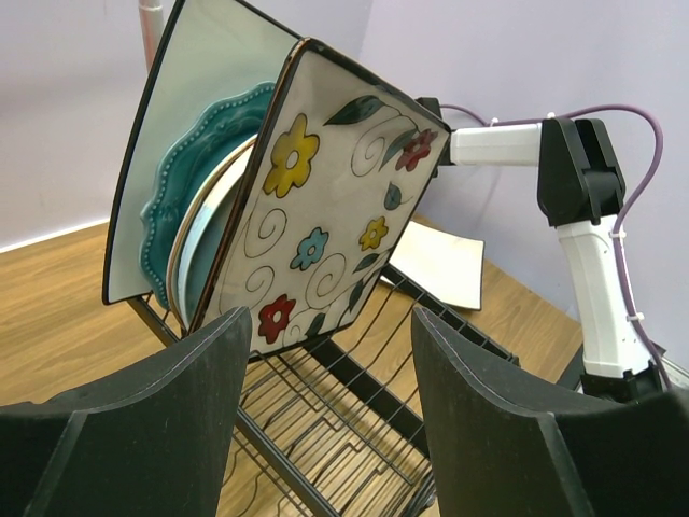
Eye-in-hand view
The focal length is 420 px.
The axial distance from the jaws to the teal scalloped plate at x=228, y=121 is 16.5 cm.
